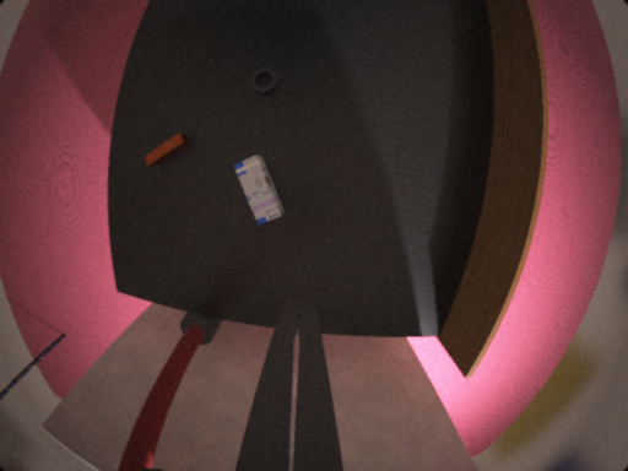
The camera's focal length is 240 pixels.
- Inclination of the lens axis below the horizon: 75°
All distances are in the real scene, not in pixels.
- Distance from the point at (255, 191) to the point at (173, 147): 7.6 inches
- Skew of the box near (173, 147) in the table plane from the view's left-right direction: 22°
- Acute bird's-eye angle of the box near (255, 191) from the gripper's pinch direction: 69°
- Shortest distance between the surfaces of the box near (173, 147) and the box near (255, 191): 4.7 inches
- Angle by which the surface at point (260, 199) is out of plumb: 90°
